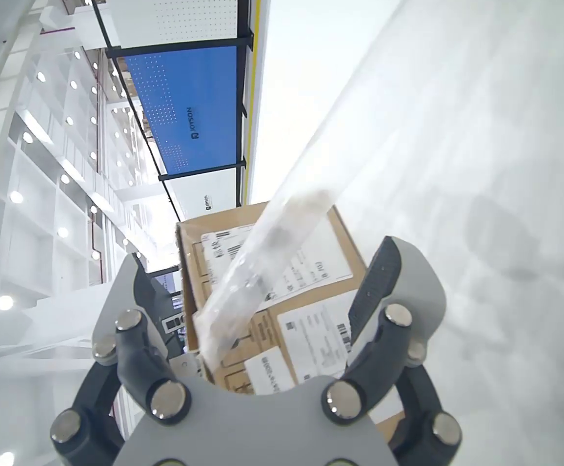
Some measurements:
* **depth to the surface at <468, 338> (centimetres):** 14
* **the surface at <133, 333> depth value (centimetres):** 7
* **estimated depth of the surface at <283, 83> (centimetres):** 28
